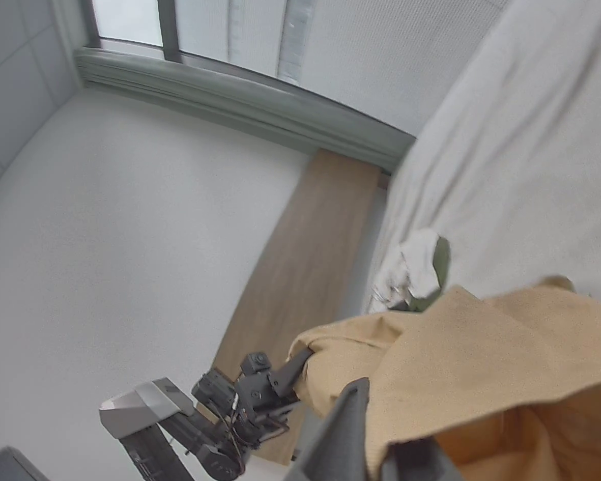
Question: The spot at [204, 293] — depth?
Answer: about 115 cm

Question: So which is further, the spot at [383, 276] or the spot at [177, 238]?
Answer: the spot at [177, 238]

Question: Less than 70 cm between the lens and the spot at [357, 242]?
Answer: no

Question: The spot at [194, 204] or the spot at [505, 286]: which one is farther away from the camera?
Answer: the spot at [194, 204]

